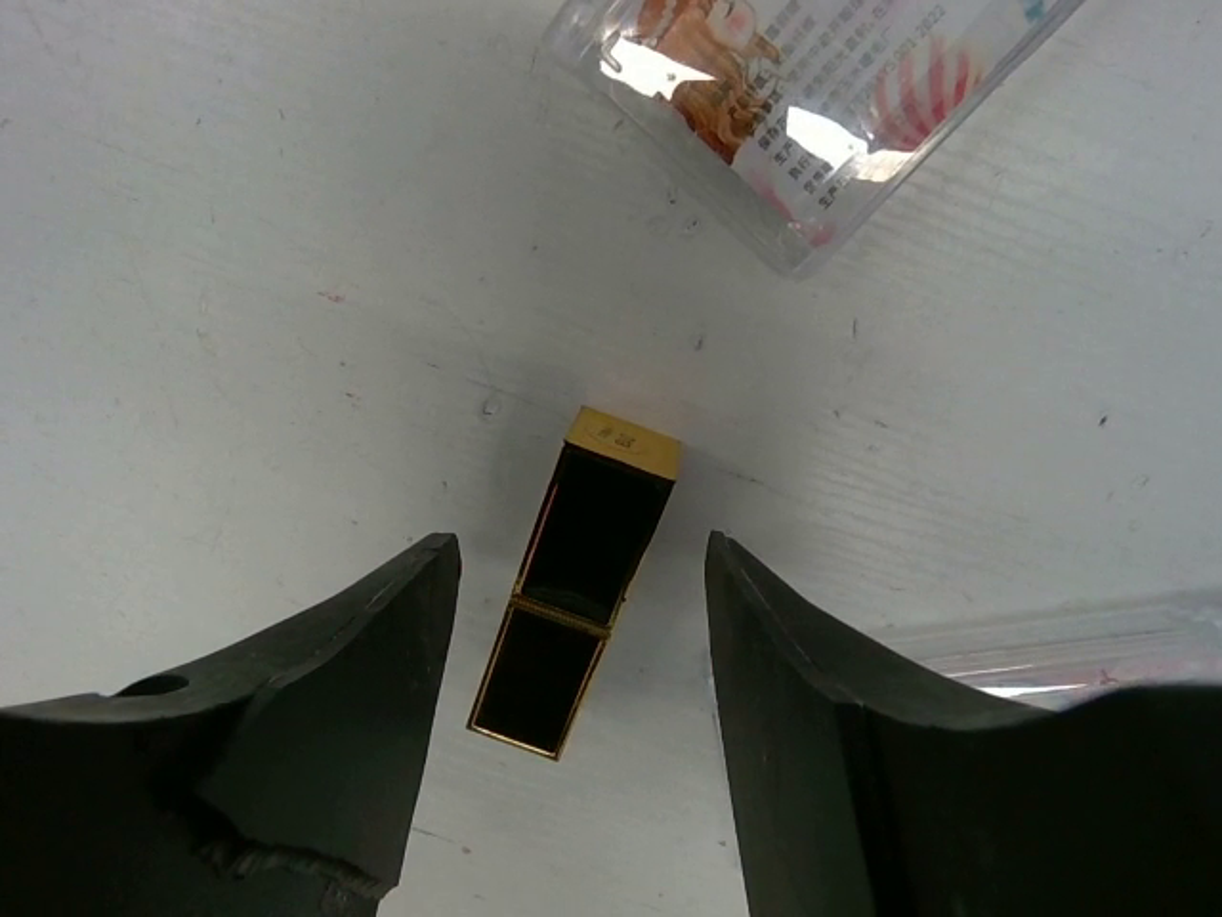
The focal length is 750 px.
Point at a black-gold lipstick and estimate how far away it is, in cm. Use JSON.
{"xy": [573, 583], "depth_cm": 15.0}
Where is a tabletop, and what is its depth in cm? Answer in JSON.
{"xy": [230, 287], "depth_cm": 15.9}
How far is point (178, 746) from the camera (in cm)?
5.3
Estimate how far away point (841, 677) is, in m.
0.080
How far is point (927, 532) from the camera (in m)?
0.161
